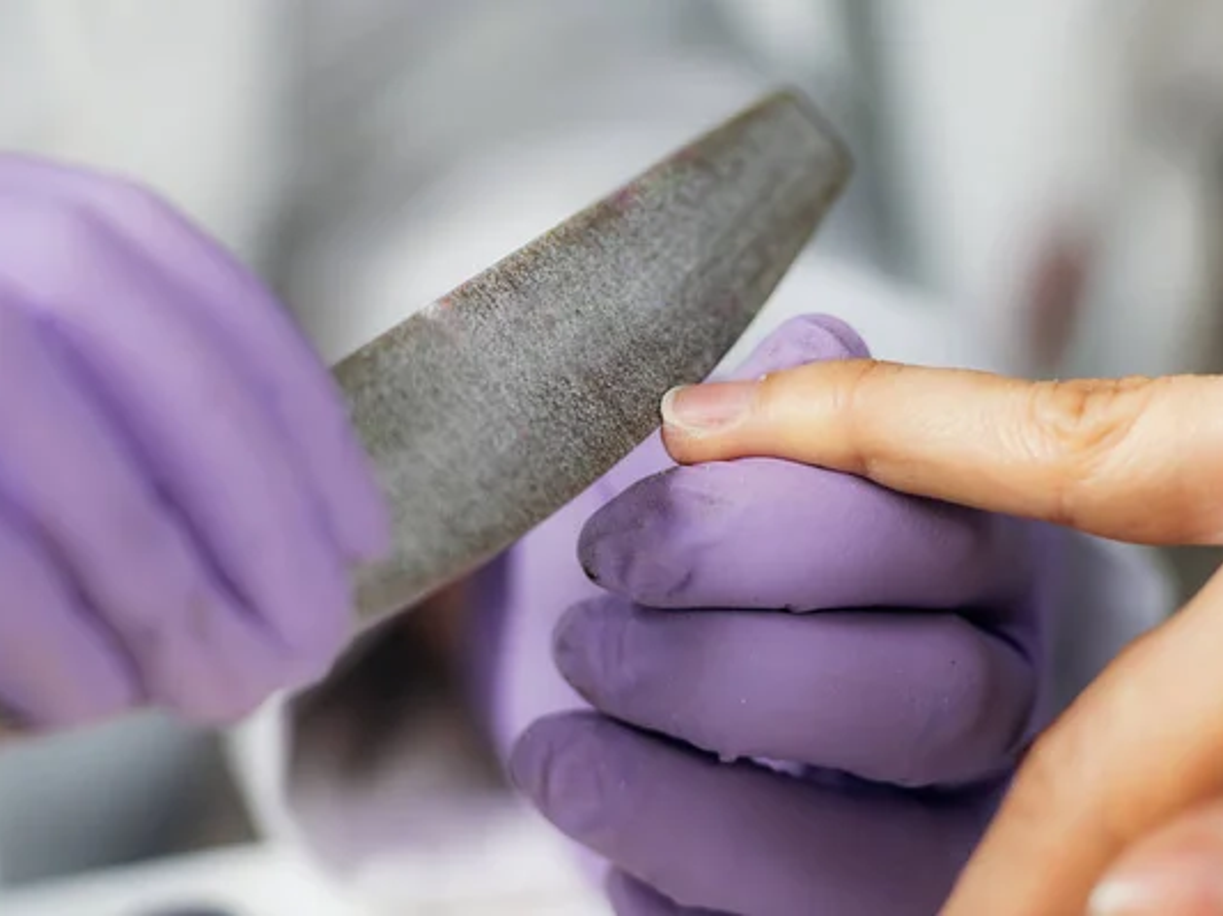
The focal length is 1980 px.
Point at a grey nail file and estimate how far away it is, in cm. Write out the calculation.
Location: (579, 345)
Endpoints: (359, 575), (822, 125)
Size in pixels = √((822 - 359)² + (575 - 125)²) = 646 px
Physical size ≈ 8.0 cm
Depth = focal length × physical size / size in pixels = 1980 × 8.0 / 646 = 24.5 cm
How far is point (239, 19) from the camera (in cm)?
28.3
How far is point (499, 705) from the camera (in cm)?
27.3
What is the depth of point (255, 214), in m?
0.268
